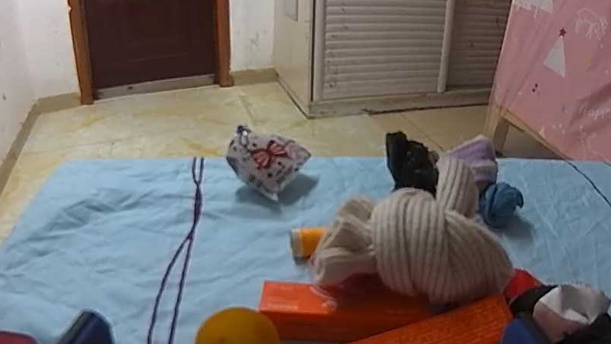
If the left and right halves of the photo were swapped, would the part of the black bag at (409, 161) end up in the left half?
Yes.

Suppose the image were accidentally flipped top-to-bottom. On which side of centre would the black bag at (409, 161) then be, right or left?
Right.

